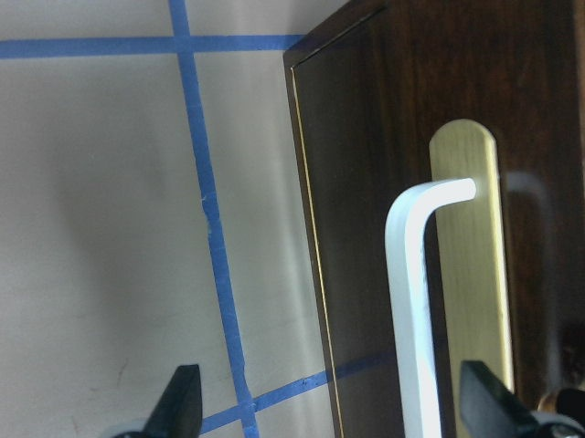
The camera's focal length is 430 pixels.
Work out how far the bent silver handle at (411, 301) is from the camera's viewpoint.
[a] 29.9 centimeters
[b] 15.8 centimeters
b
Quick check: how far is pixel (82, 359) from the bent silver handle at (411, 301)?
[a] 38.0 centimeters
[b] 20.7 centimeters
b
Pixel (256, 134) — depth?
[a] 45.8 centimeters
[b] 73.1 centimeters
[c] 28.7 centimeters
c
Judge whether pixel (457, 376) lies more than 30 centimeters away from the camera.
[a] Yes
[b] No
b
